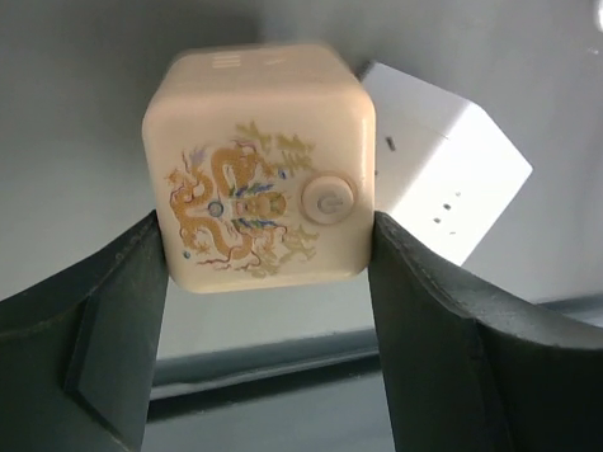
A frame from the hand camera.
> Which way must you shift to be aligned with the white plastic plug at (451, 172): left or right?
Right
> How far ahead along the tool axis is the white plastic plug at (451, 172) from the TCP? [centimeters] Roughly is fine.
3 cm
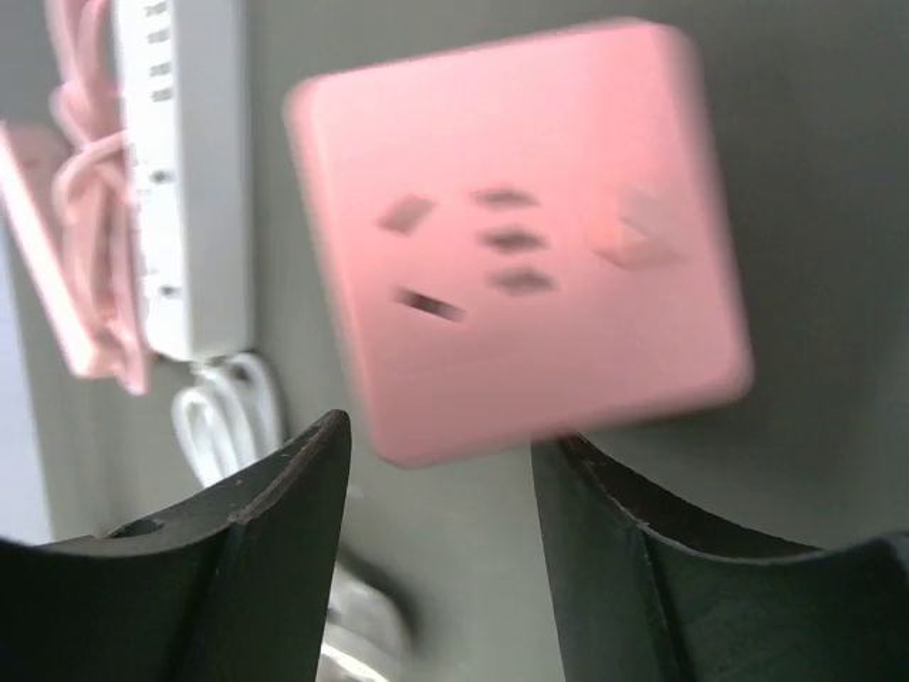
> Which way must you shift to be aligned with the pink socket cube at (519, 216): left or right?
Right
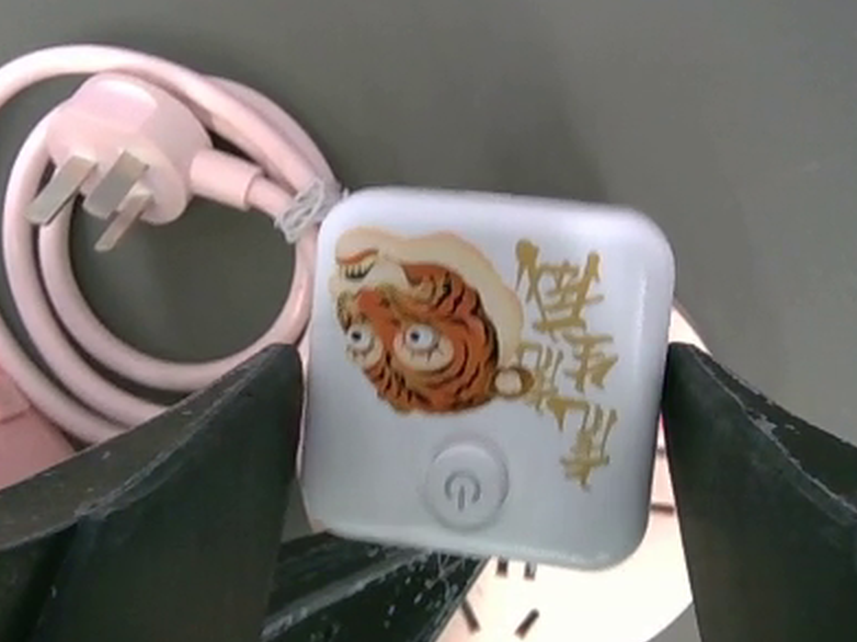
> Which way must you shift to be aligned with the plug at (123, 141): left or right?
Left
